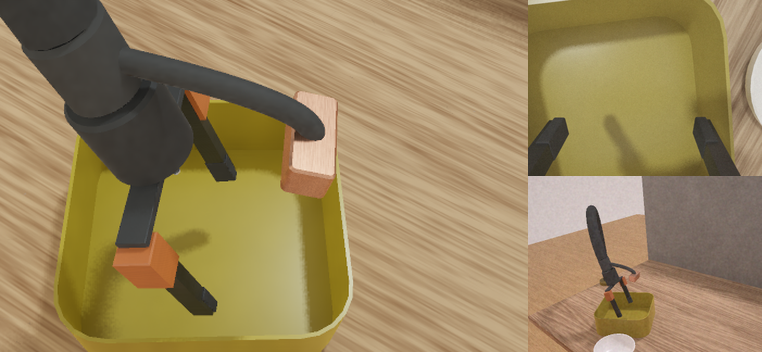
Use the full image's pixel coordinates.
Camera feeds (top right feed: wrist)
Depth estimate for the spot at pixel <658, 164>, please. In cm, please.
23.3
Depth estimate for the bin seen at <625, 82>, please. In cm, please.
21.4
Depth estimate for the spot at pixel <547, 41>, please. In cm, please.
20.3
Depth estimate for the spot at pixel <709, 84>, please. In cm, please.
17.2
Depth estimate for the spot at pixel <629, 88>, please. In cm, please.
21.6
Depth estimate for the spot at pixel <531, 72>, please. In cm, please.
20.8
